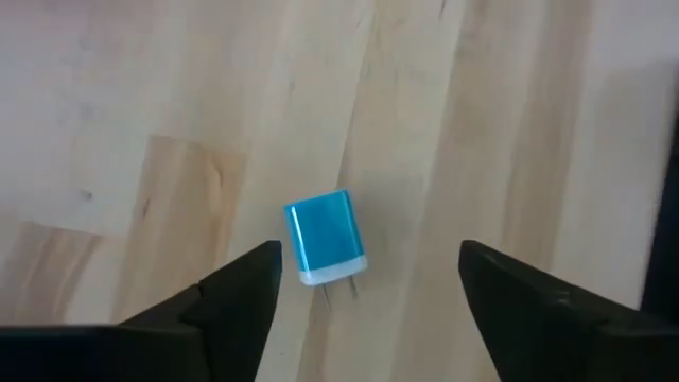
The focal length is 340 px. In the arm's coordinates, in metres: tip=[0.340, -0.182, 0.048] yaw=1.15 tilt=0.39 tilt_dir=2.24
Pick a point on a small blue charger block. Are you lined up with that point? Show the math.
Small blue charger block: pixel (319, 216)
Where the gripper would land: (355, 241)
Gap right in the picture ≈ -0.014 m
Gap up in the picture ≈ 0.009 m
Picture right, in the arm's axes = (cos(yaw), sin(yaw)) = (cos(1.15), sin(1.15)) = (0.408, 0.913)
Picture up, in the arm's axes = (-sin(yaw), cos(yaw)) = (-0.913, 0.408)
Move = gap right * picture right + gap up * picture up = -0.014 * (0.408, 0.913) + 0.009 * (-0.913, 0.408) = (-0.014, -0.009) m
Goal = tip + move = (0.340, -0.182) + (-0.014, -0.009) = (0.326, -0.191) m
Length of the move = sqrt((-0.014)^2 + (-0.009)^2) = 0.017 m
Lined up (within 0.02 m)? 0.017 < 0.02, so yes
